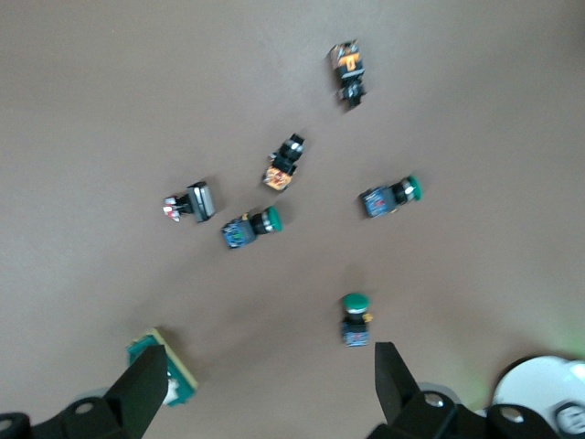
| lens-to-spot at 277,225 distance | 0.482 m. |
| measured depth of the spot at 502,242 | 0.548 m. |
| camera range gap the switch at 186,385 over the spot at 82,95 | 0.087 m. |
| direct distance the switch at 186,385–the spot at 423,184 | 0.467 m. |
